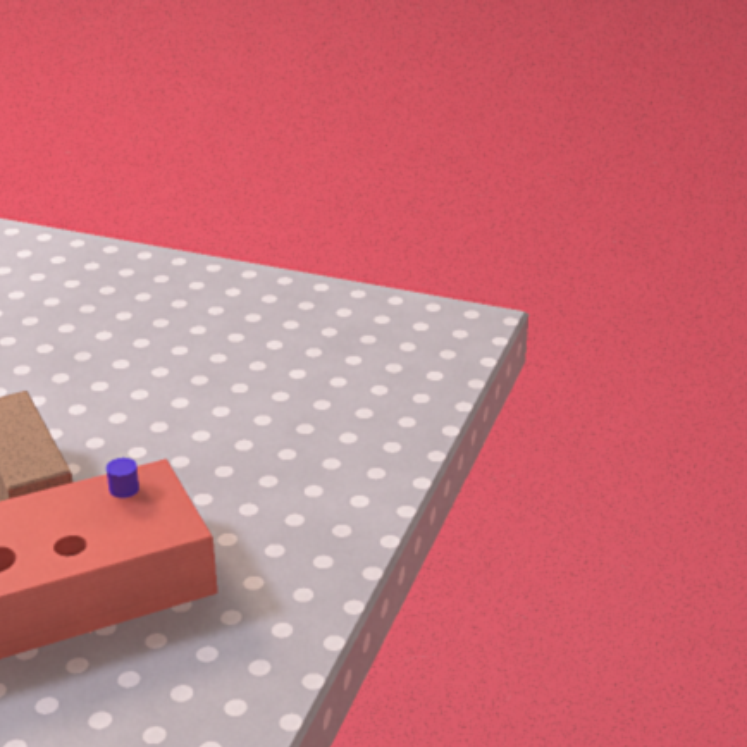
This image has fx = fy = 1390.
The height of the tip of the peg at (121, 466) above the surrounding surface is 10 millimeters.
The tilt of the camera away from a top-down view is 57°.
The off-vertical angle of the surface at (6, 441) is 90°.
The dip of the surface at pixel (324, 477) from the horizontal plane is 0°.
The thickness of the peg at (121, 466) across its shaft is 10 millimeters.
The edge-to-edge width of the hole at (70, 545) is 11 millimeters.
